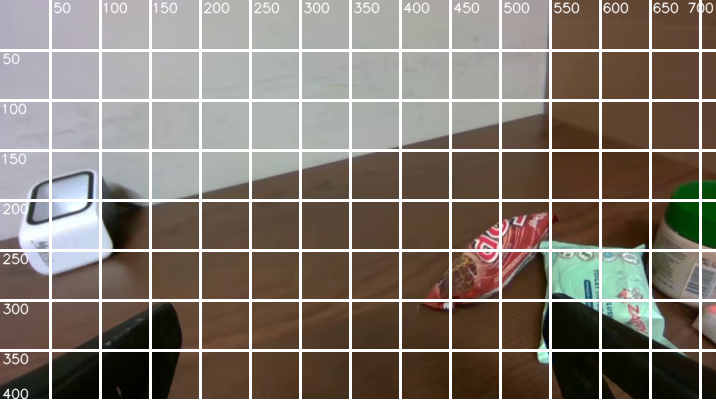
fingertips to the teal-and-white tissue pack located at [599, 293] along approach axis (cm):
15.7
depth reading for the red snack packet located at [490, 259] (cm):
34.6
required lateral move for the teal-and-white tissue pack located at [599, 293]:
right
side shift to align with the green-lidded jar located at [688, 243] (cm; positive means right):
24.8
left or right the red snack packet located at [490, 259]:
right
